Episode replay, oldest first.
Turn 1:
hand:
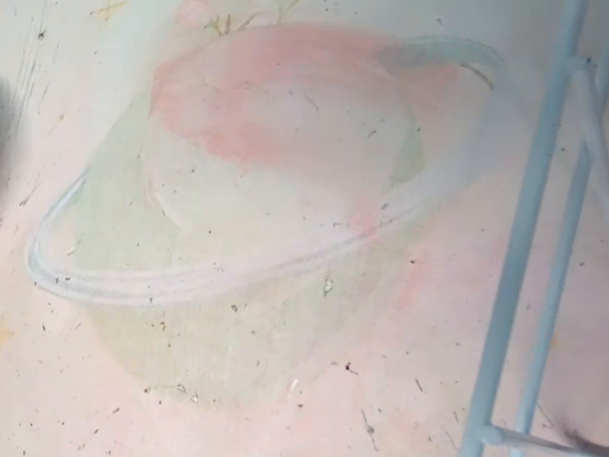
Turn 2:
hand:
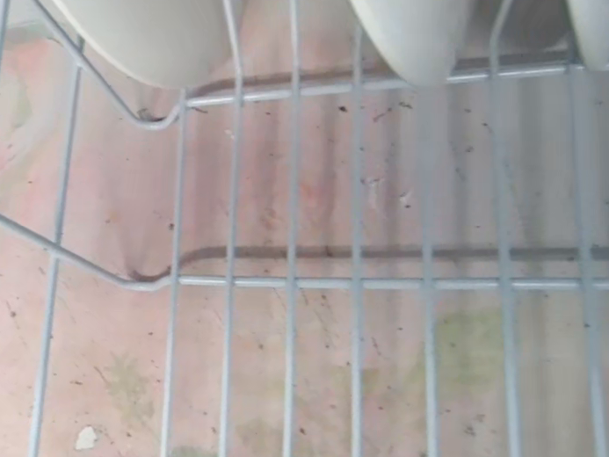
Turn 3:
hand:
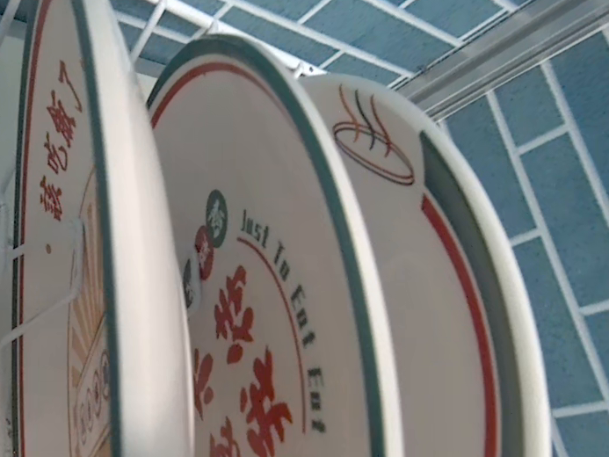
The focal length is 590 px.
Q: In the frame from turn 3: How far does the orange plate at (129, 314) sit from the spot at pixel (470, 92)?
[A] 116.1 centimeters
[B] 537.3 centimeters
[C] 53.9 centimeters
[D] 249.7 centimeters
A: C
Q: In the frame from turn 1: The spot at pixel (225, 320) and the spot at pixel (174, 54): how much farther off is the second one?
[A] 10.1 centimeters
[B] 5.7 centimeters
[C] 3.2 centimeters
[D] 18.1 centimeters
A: B
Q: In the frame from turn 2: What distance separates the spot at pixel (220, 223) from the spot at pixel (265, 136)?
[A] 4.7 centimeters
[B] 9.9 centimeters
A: A
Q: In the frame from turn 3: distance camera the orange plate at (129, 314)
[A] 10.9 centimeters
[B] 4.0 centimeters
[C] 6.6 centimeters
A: C
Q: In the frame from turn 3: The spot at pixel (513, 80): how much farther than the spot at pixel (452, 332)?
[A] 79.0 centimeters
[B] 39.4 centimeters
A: B
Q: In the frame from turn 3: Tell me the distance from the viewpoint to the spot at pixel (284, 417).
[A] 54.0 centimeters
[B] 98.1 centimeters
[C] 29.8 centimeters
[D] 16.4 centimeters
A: D
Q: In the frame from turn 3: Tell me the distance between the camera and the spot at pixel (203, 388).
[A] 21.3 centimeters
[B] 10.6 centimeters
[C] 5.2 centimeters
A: A
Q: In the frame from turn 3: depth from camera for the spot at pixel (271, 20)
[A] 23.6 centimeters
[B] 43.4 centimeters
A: B
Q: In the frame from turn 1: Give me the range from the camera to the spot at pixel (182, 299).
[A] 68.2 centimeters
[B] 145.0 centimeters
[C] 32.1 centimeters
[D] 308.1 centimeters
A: C
